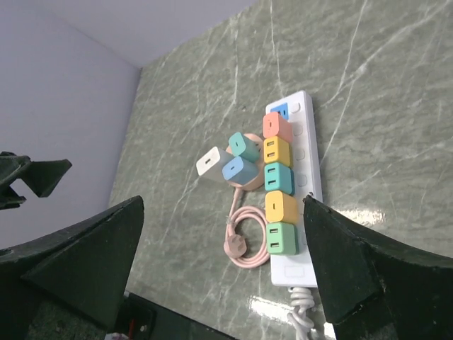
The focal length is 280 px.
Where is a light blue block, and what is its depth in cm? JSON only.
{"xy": [239, 171], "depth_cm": 44.1}
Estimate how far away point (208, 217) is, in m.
0.556
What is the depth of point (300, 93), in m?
0.457
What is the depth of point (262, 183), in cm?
48.6
